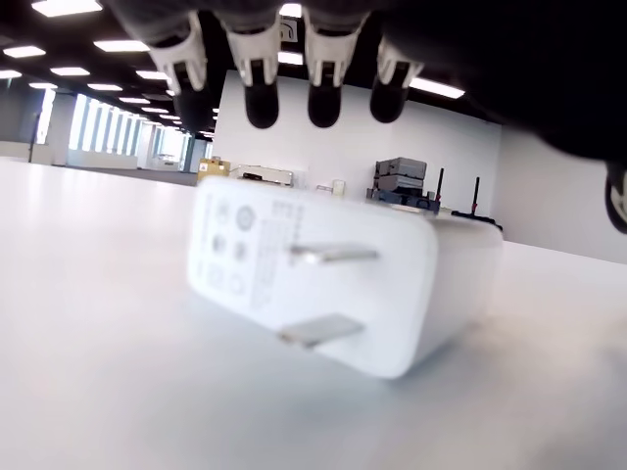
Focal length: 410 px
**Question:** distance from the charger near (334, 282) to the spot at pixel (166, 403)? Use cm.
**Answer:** about 3.5 cm

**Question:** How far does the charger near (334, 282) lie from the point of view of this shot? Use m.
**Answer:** about 0.070 m

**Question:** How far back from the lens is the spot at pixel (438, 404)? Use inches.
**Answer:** about 2.4 in

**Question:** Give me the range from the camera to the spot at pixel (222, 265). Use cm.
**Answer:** about 8.8 cm

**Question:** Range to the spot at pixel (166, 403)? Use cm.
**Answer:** about 5.1 cm

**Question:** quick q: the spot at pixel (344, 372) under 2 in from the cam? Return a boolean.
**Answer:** false

